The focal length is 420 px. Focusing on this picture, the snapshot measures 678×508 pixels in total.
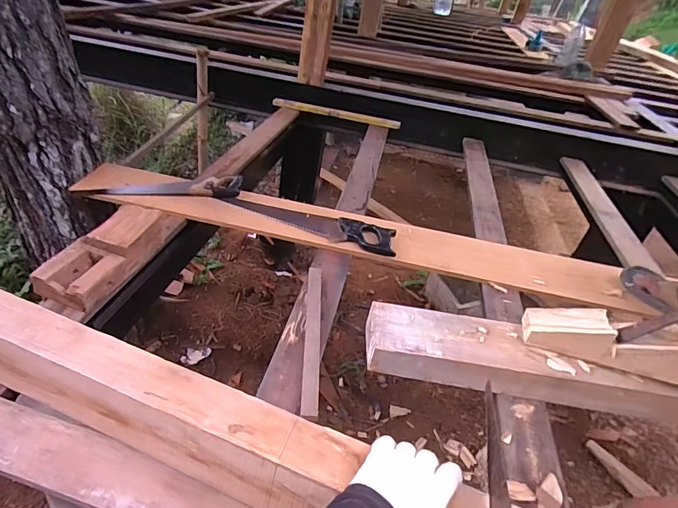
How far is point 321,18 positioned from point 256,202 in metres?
1.243

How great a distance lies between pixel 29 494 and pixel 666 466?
230.3 centimetres

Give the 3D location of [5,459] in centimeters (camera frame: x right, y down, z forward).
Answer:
(-47.3, 29.2, 55.5)

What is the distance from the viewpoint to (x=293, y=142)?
2381 millimetres

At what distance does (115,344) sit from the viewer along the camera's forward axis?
58.5cm

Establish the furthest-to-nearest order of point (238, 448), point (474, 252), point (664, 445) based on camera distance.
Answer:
point (664, 445) → point (474, 252) → point (238, 448)

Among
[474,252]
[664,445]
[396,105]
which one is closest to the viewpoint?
[474,252]

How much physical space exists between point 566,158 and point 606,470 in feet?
4.537

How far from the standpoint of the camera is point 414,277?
100.00 inches

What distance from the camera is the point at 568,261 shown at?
129.9 cm

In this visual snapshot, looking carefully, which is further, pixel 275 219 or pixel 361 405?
pixel 361 405

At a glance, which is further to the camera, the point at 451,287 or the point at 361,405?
the point at 451,287

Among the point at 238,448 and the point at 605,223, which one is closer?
the point at 238,448

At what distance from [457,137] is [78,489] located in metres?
2.181

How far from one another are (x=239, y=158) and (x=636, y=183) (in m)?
1.949

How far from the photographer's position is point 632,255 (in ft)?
4.789

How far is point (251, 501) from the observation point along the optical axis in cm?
56.5

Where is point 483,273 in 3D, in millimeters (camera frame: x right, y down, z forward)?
(370, 51, 1132)

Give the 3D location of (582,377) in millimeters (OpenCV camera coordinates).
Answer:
(440, 225, 812)

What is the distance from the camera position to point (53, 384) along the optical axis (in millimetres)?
591

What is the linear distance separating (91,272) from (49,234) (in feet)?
2.060

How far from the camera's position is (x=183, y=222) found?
3.760 feet

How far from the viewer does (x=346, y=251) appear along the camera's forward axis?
1.123 metres
